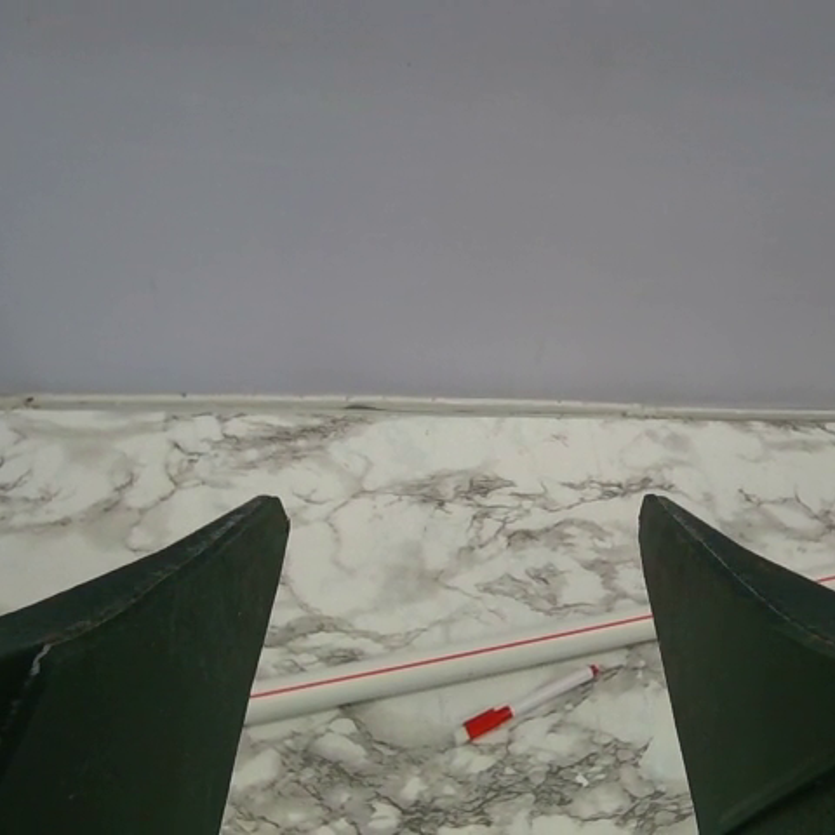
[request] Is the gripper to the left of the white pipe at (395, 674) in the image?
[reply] No
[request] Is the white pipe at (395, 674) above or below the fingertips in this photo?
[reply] Below
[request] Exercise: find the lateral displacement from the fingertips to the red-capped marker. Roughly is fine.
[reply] 1cm right
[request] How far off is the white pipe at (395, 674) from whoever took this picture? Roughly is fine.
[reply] 47cm
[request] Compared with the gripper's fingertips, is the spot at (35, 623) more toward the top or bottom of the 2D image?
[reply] Bottom
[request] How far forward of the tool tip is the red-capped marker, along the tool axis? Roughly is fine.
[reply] 6cm
